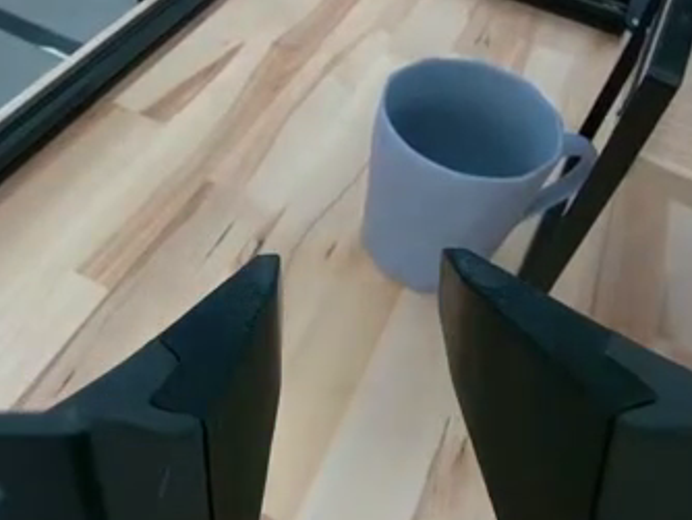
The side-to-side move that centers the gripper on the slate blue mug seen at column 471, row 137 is 8 centimeters to the right.
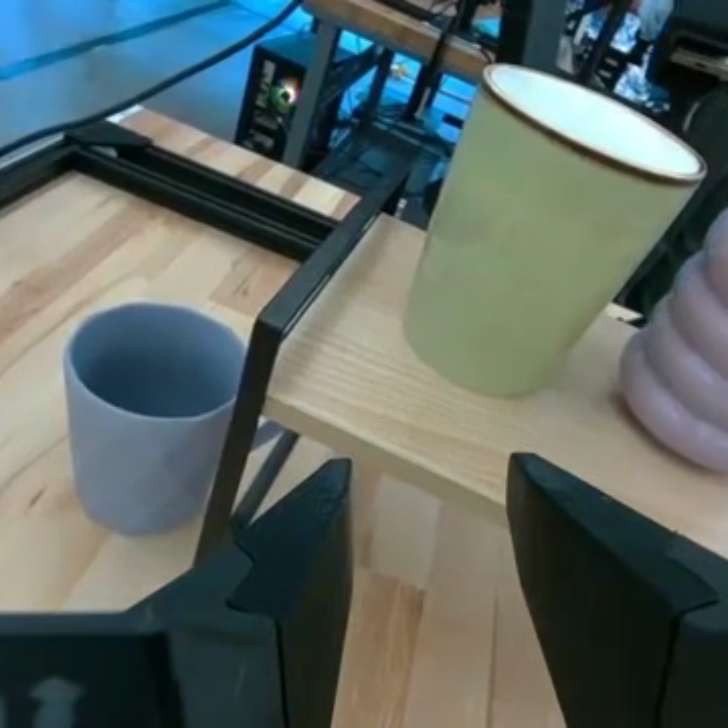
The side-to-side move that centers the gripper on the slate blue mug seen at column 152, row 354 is 13 centimeters to the left.
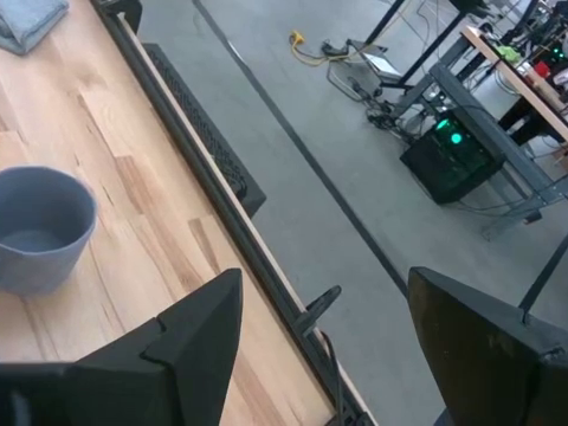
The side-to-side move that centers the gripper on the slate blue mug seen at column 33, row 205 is 25 centimeters to the left.
